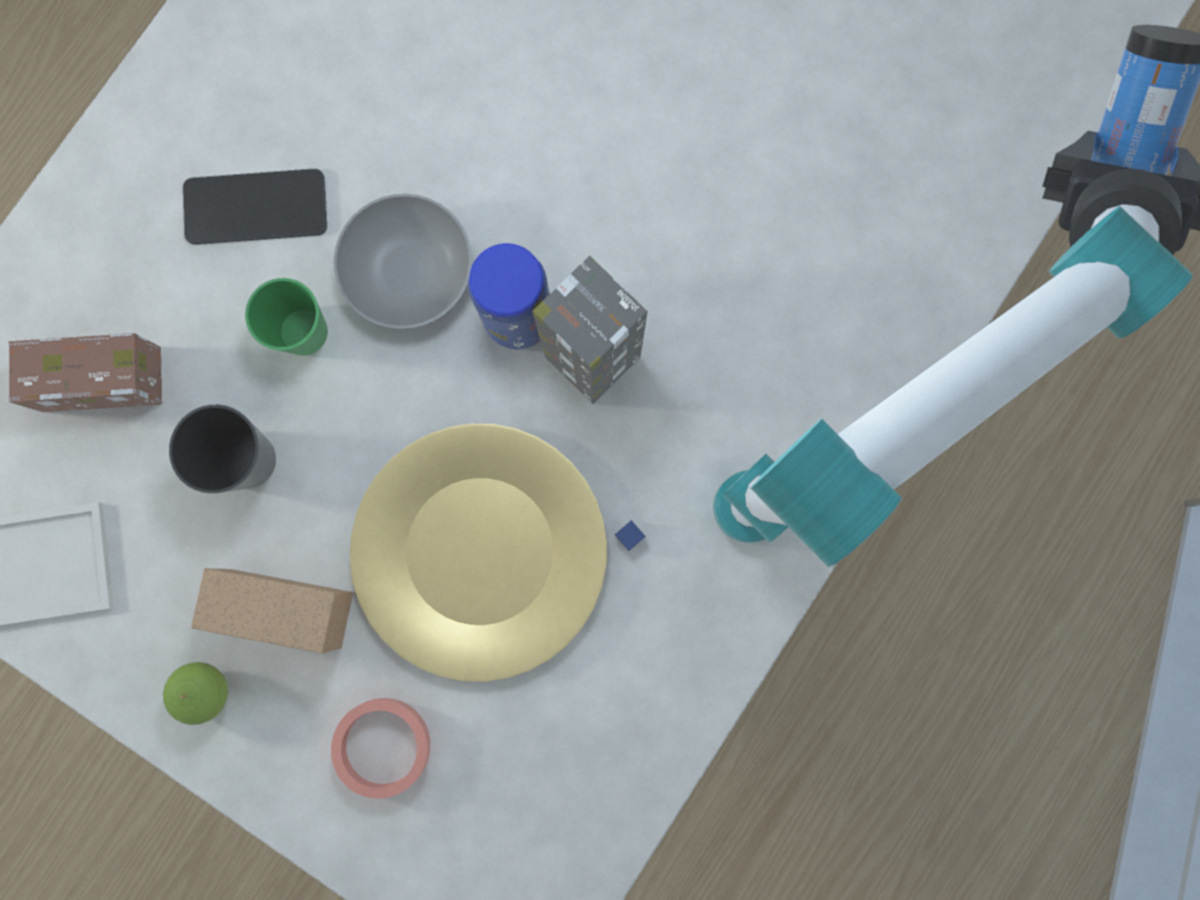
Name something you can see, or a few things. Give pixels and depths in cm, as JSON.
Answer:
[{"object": "box", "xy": [85, 372], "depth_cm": 114.4}, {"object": "plate", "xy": [478, 552], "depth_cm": 118.8}]

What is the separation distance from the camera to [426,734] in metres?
1.16

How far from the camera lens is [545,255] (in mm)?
1227

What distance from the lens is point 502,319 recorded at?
1.08 m

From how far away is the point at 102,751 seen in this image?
2.04 m

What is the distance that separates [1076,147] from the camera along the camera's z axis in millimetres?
884

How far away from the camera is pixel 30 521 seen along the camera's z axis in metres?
1.19

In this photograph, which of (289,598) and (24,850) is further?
(24,850)

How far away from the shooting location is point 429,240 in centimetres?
122.5

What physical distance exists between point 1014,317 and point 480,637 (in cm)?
67.5

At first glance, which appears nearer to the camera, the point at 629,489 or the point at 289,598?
the point at 289,598

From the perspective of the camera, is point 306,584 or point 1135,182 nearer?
point 1135,182

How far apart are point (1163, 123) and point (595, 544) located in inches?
24.96

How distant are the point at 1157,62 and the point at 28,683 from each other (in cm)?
199.9

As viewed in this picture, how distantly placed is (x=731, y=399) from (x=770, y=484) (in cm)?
60.0

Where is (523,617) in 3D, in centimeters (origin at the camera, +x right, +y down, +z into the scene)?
(-7.9, 17.2, 117.8)

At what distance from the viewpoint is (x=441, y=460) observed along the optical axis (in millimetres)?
1191

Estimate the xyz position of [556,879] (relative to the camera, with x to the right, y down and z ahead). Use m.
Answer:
(-0.044, 0.433, 1.154)
